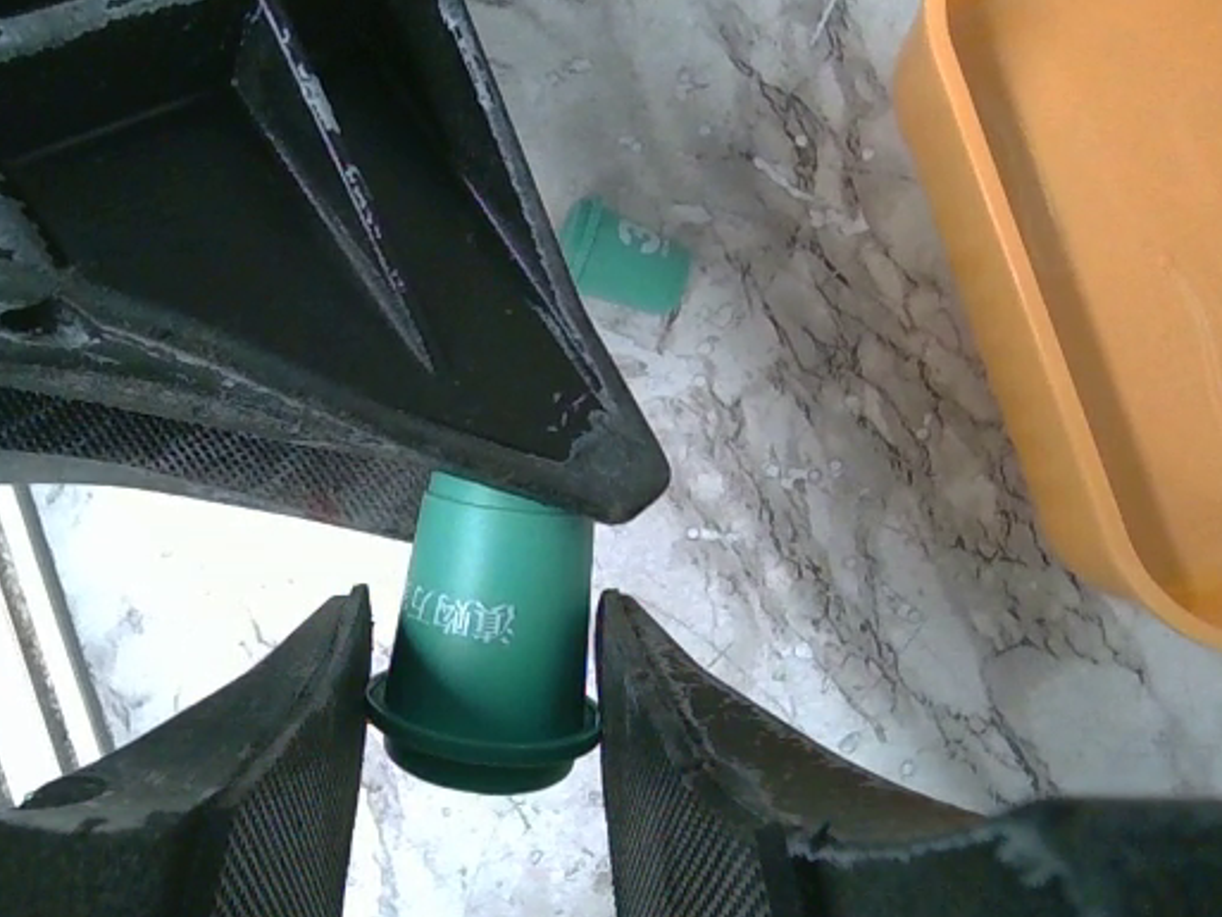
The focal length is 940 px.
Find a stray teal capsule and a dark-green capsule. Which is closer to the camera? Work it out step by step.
Stray teal capsule: at (625, 256), depth ≈ 30.7 cm
Dark-green capsule: at (489, 625), depth ≈ 12.9 cm
Compare the depths: 12.9 < 30.7
Answer: dark-green capsule
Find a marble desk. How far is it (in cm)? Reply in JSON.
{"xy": [803, 553], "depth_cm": 33.1}
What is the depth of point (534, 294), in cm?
12.4
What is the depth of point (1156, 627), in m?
0.322
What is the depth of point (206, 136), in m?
0.109
